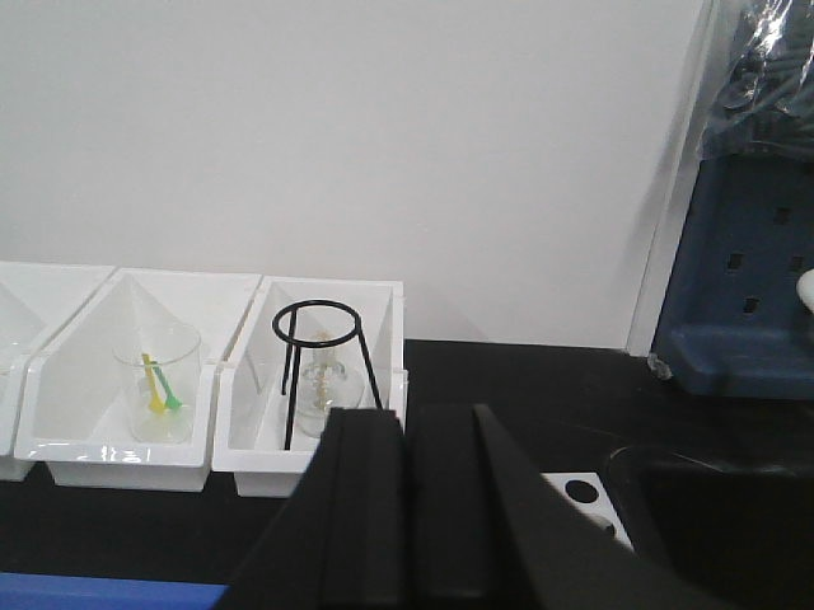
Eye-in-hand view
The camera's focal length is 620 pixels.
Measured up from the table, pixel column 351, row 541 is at 38.0 cm.
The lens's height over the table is 44.4 cm.
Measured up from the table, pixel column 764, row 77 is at 35.2 cm.
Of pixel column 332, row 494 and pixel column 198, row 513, pixel column 332, row 494 is higher.
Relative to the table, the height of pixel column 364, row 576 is 38.2 cm.
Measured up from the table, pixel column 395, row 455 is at 37.5 cm.
